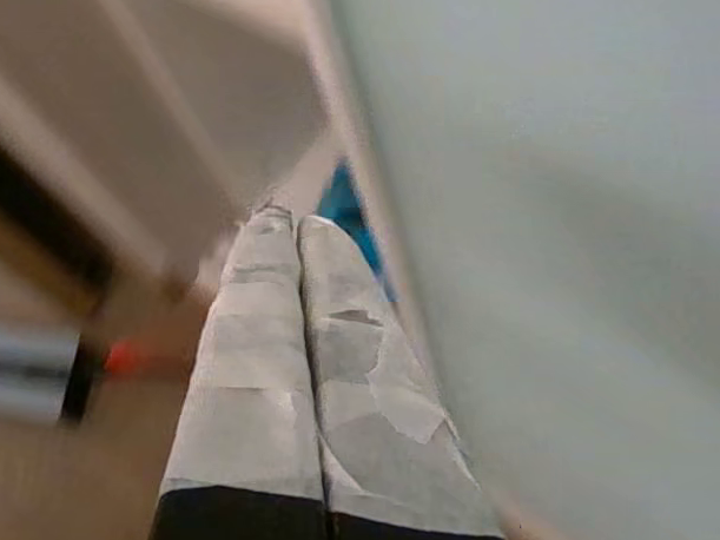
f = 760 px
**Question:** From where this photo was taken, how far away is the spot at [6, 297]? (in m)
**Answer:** ~1.063 meters.

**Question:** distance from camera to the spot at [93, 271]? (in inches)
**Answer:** ~40.2 inches.

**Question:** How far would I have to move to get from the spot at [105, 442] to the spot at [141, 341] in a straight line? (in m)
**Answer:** ~0.144 meters.

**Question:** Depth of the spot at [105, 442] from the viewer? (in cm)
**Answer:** ~94.4 centimeters.

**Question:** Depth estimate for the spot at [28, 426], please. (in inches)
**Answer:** ~38.3 inches.

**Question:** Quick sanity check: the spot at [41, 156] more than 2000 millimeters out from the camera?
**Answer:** No.

